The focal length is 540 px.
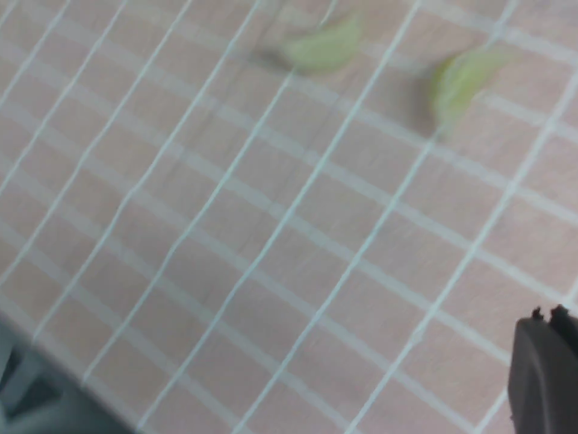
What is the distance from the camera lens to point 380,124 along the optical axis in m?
0.31

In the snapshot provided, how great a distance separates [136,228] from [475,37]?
0.24 m

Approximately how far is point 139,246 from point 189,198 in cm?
4.5

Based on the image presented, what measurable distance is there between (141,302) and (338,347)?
130 millimetres

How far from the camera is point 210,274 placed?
1.086ft

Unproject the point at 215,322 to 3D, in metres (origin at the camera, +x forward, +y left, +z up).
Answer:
(0.323, 0.043, -0.062)

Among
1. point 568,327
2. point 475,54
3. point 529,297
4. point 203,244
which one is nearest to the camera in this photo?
point 568,327

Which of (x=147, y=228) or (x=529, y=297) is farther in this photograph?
(x=147, y=228)

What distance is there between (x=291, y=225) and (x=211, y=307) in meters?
0.07

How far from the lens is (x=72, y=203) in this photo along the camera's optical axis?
0.38 metres

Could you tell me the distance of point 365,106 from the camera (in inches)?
12.49

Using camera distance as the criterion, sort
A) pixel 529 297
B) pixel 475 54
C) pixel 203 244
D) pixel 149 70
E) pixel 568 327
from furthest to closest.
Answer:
pixel 149 70 > pixel 203 244 > pixel 475 54 > pixel 529 297 > pixel 568 327

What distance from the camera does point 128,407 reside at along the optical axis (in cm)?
33.4

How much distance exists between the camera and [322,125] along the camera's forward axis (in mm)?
325

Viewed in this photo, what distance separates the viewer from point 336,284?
300 millimetres

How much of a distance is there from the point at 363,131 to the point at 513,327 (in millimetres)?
135

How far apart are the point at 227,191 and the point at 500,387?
189 mm

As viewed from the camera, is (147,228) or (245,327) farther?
(147,228)

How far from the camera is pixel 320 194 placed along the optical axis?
0.32m

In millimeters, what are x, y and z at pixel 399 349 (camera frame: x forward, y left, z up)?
(280, -57, -69)

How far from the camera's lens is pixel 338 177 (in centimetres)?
31.4

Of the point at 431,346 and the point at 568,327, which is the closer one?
the point at 568,327

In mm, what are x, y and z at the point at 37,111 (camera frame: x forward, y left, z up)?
(414, 181, 76)
